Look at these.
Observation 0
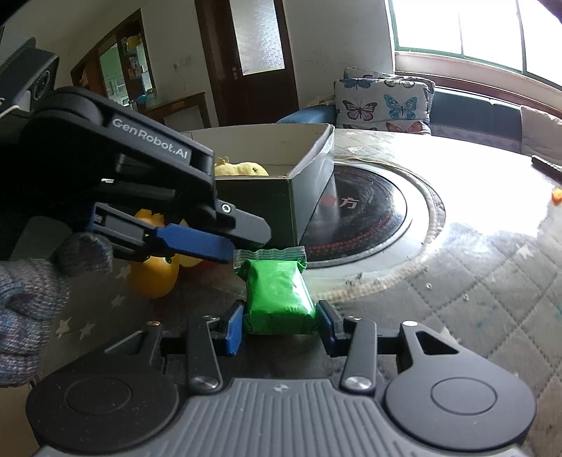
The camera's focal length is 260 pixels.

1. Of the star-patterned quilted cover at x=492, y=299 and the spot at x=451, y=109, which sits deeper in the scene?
spot at x=451, y=109
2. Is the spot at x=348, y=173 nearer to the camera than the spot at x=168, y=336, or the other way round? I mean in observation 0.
spot at x=168, y=336
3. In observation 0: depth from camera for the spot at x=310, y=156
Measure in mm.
236
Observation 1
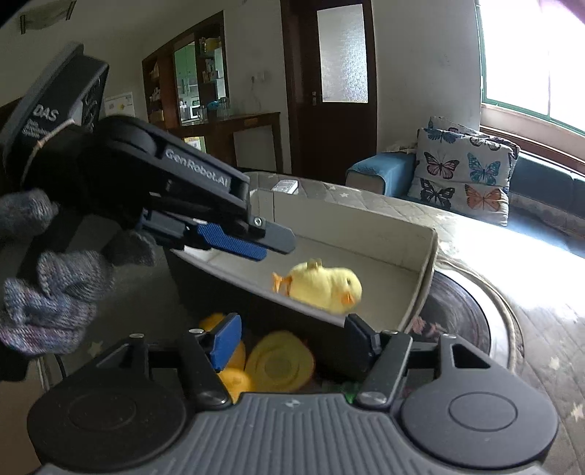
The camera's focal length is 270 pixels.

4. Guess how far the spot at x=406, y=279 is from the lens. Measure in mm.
328
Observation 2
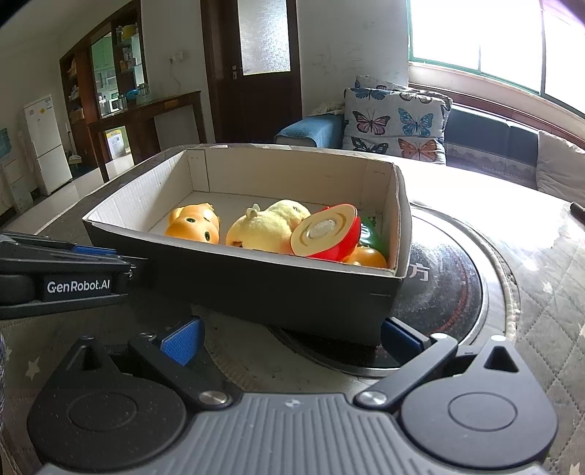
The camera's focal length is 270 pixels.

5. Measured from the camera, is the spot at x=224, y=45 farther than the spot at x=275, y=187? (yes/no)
yes
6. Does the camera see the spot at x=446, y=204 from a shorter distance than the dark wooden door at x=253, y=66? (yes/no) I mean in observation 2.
yes
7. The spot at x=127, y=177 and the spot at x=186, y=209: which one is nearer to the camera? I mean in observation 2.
spot at x=186, y=209
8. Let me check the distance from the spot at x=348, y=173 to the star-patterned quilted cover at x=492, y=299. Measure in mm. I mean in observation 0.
265
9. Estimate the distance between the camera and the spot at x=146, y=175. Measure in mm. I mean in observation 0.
95
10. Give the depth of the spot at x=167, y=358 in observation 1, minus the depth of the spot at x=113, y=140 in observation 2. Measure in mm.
-3143
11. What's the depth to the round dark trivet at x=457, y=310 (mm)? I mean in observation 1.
277
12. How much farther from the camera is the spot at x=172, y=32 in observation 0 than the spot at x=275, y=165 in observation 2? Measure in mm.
1493
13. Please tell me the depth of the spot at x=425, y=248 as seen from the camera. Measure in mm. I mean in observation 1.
314
